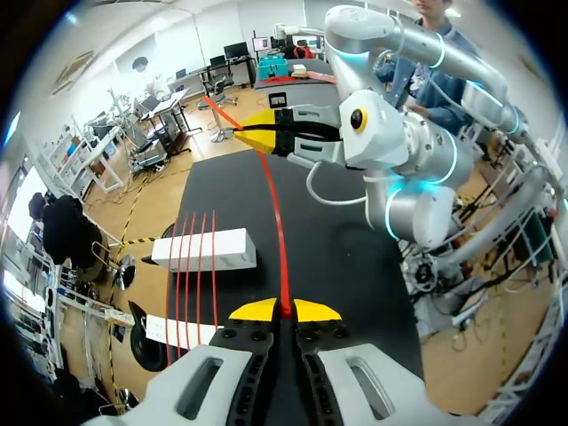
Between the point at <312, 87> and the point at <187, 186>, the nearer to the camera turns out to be the point at <187, 186>.
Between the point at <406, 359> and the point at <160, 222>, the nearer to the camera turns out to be the point at <406, 359>.
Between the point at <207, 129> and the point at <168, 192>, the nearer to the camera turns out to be the point at <168, 192>.
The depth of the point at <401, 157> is 0.18 m.
